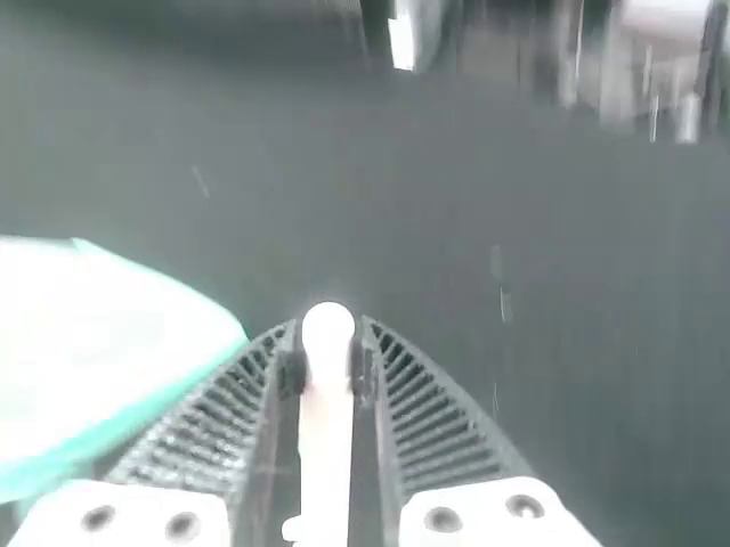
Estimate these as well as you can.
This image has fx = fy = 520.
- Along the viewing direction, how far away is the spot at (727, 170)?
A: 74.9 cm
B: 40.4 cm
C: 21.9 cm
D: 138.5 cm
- B
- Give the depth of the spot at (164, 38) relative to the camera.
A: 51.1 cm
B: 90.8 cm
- A
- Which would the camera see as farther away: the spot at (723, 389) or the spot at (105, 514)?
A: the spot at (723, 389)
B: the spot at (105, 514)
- A
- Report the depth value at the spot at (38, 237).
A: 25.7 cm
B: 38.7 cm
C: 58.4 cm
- B
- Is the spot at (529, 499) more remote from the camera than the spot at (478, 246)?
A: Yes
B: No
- B
